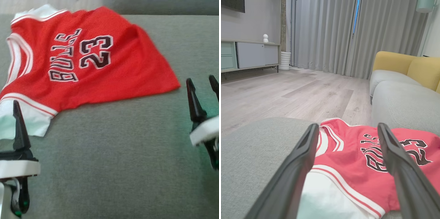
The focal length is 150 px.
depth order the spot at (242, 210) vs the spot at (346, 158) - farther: the spot at (346, 158)
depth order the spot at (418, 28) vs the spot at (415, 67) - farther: the spot at (418, 28)
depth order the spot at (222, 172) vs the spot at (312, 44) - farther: the spot at (312, 44)
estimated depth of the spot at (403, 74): 2.25 m
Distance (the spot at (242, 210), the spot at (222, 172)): 0.09 m
